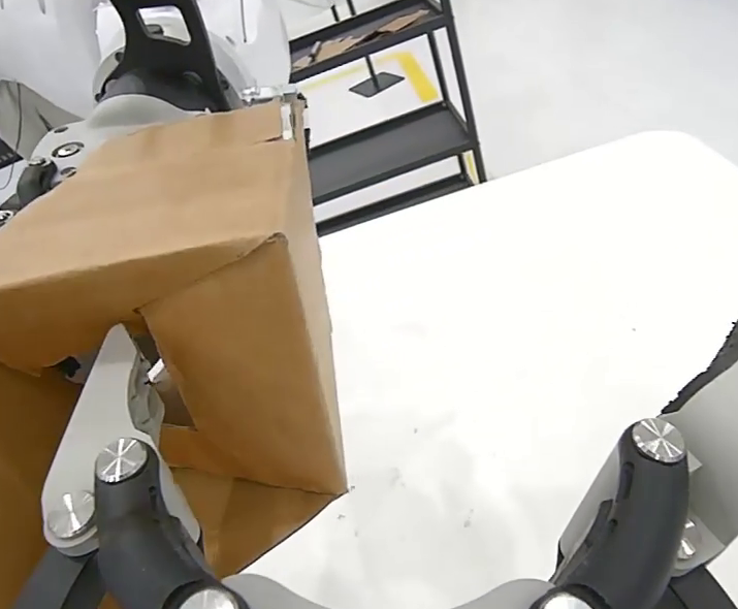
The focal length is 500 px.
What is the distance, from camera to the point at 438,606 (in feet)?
0.972

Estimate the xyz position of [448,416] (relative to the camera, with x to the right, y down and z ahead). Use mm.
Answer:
(55, 92, 389)

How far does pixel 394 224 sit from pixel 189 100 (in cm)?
39.2

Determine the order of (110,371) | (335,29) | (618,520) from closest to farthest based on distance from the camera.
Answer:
(618,520)
(110,371)
(335,29)

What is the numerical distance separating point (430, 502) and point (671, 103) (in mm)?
2057

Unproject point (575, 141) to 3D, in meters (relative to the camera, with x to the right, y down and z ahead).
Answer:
(0.747, -0.598, 1.820)

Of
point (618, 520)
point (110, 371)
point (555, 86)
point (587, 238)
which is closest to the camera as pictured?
point (618, 520)

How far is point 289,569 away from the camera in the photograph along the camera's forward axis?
1.135 ft

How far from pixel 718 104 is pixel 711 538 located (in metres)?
2.190

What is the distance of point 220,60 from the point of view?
0.827 ft

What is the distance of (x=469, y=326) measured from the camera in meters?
0.448

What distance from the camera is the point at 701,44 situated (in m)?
2.060

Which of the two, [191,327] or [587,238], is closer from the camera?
[191,327]

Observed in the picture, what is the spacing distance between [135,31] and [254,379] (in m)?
0.187

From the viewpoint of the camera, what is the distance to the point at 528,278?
0.465 meters

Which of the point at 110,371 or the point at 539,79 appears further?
the point at 539,79

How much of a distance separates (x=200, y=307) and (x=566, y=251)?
42.8 cm

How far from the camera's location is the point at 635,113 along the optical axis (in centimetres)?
183.7

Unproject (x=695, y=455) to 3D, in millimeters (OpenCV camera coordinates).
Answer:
(50, 24, 74)

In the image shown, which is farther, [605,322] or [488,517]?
[605,322]

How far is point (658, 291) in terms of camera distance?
400 millimetres

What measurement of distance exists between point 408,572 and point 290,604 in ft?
0.948

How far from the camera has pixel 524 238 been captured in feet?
1.663
